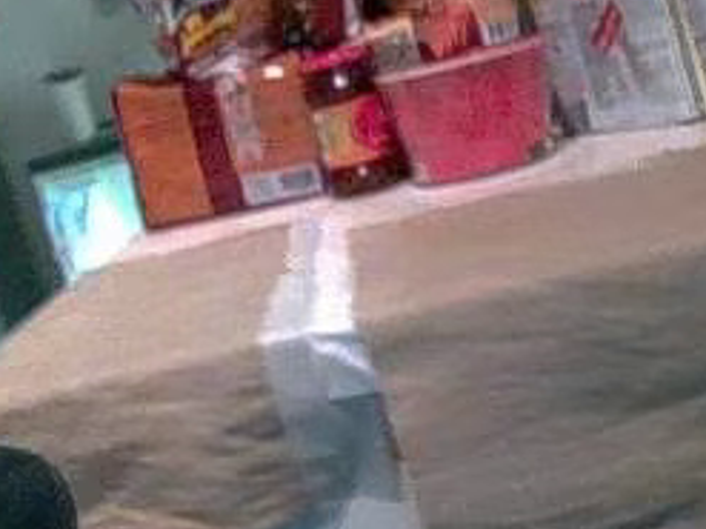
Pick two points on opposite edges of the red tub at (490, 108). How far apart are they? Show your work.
Actual span ≈ 10.5 cm
Opposite edges: (401, 134), (546, 93)
Span in pixels = √((546 - 401)² + (134 - 93)²) = 151 px
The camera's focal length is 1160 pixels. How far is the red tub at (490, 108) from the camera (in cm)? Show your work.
Depth = focal length · actual span / span in pixels = 1160 · 10.5 / 151 = 80.7 cm
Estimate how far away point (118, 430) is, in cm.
53.4
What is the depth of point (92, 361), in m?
0.567
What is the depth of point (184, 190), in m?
0.945
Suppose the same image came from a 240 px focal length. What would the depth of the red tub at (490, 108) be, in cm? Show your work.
Depth = focal length · actual span / span in pixels = 240 · 10.5 / 151 = 16.7 cm
